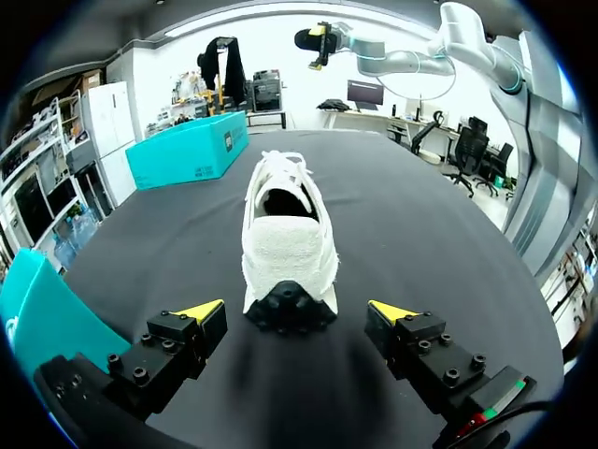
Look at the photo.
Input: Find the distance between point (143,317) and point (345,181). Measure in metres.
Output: 0.440m
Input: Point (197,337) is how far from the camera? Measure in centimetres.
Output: 6.7cm
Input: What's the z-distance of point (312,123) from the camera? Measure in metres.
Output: 2.722m
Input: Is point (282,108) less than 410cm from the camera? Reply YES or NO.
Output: YES
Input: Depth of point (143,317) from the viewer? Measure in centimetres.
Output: 16.4cm
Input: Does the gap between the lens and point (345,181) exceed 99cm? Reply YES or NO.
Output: NO
